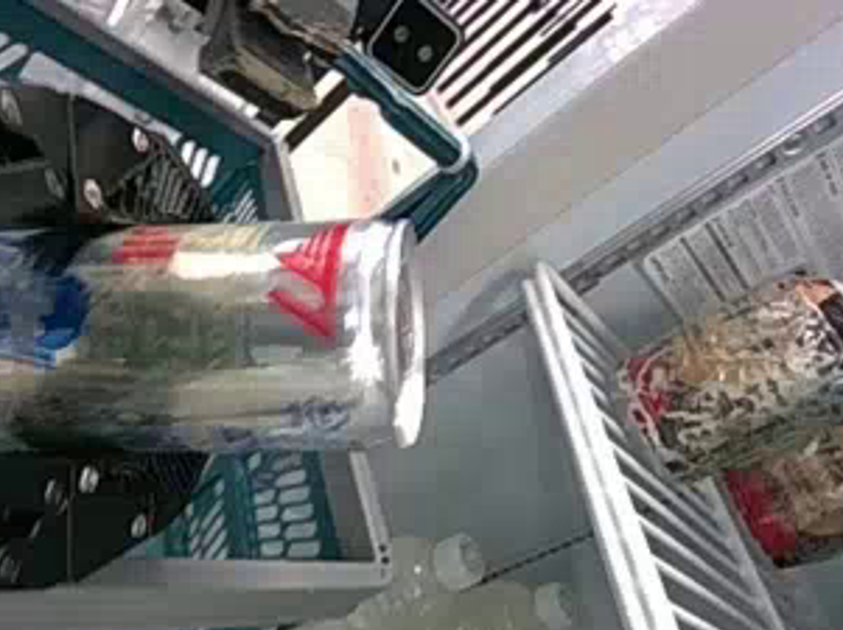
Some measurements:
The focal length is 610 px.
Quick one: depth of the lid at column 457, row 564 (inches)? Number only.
14.3
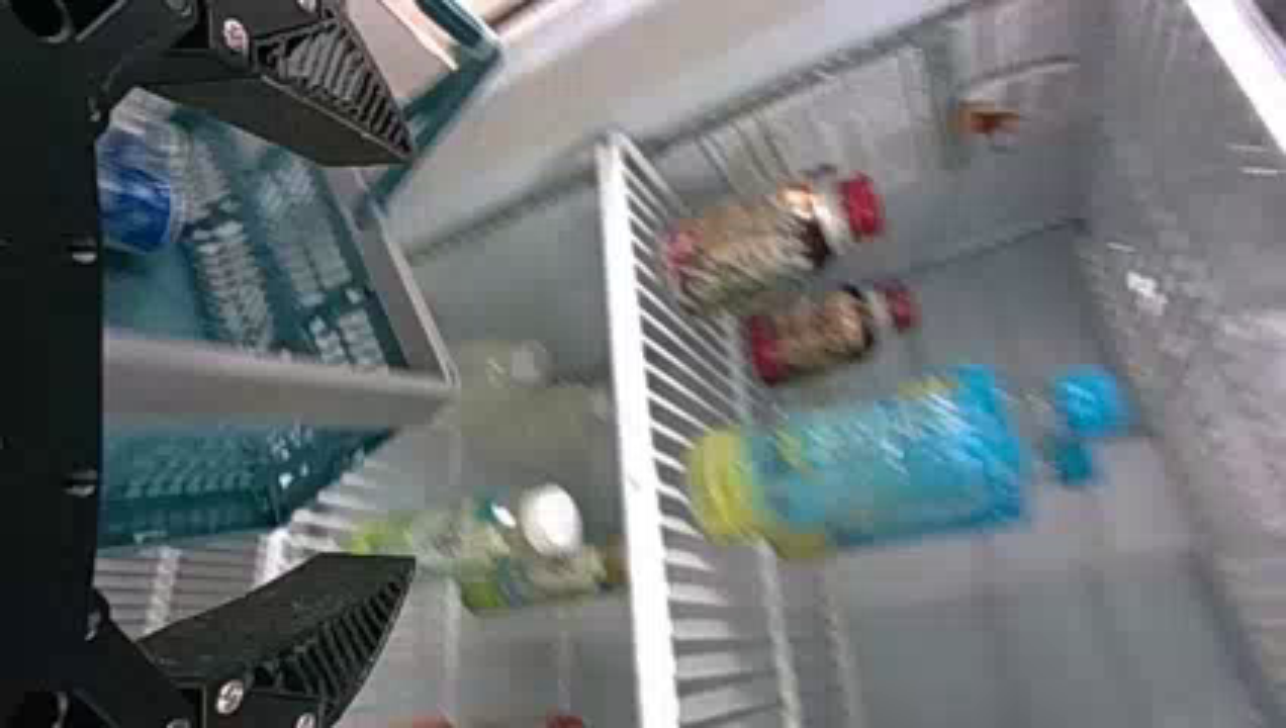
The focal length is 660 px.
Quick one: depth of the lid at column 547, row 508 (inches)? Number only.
16.5
